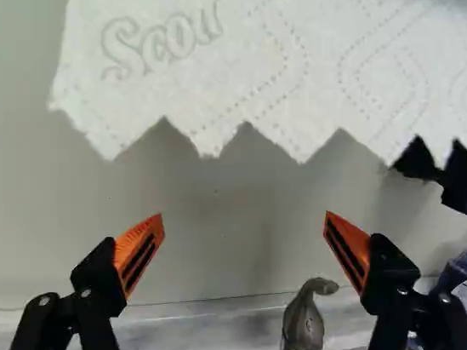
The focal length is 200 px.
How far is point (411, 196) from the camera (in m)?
0.33
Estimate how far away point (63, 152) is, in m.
0.23
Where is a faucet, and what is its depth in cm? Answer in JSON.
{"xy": [303, 330], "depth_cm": 22.8}
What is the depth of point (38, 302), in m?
0.10
